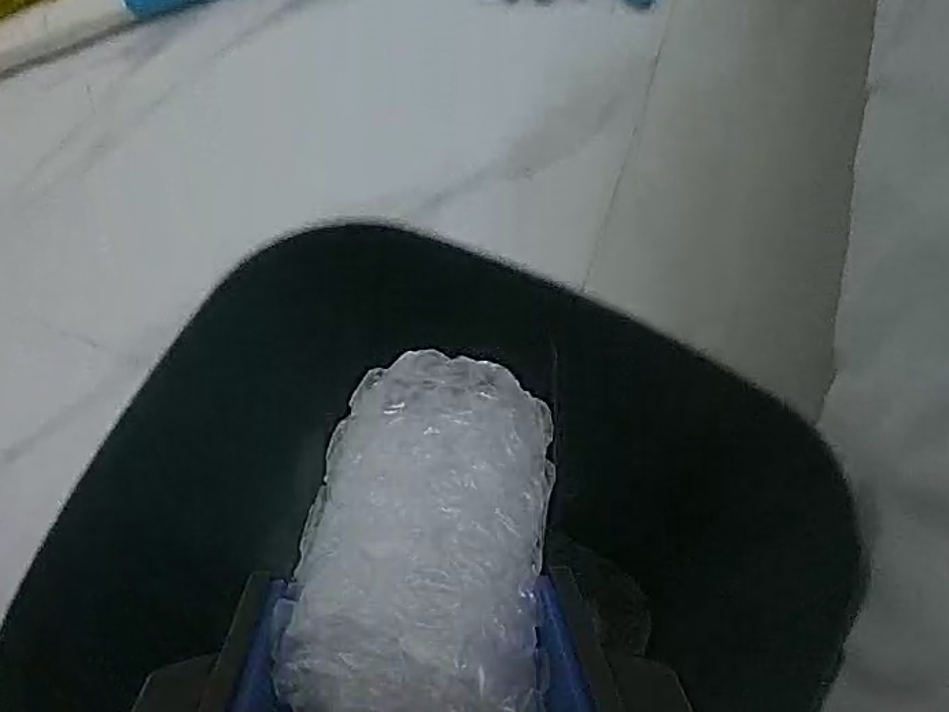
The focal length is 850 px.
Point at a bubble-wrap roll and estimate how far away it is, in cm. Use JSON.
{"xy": [429, 560], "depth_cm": 10.9}
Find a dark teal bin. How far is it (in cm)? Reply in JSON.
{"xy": [139, 546], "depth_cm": 28.4}
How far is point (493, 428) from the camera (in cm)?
13.0
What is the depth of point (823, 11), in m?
0.612
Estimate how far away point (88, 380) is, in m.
0.585
